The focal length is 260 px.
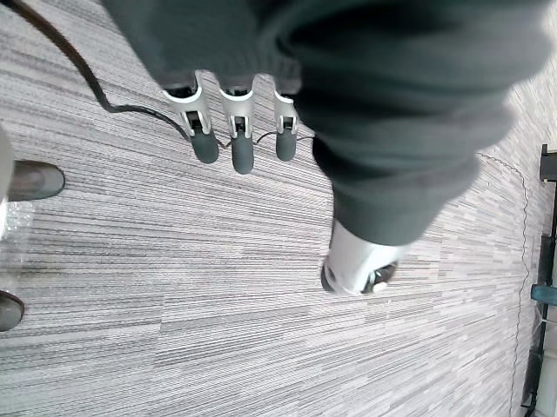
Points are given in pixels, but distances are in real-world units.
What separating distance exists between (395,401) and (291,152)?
152.9 centimetres

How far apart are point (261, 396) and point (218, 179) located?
650 millimetres

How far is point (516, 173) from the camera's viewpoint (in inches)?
89.45

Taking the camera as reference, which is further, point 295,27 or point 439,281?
point 439,281

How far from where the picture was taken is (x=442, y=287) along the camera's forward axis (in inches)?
58.91

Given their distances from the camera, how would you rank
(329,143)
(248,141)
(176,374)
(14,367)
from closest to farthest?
(329,143)
(248,141)
(14,367)
(176,374)

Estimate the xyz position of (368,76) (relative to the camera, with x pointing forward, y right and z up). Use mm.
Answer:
(72, 23, 37)

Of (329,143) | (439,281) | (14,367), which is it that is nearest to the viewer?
(329,143)

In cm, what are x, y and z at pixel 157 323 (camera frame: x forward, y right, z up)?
(59.5, -28.6, -24.9)

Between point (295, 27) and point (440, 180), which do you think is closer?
point (295, 27)

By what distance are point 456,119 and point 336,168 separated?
0.052 metres

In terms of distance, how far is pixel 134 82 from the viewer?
535 mm

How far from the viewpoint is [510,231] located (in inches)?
88.56

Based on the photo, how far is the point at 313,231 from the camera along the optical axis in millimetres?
864

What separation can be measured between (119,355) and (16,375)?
161mm

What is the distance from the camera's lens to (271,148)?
0.745 meters

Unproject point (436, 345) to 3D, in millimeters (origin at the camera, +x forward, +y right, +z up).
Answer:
(1489, 867, -751)

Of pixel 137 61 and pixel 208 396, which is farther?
pixel 208 396

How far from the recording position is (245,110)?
130 mm

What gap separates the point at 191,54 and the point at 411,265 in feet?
4.561

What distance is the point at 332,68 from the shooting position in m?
0.068

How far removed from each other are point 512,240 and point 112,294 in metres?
2.942

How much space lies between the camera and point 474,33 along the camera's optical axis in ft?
0.251
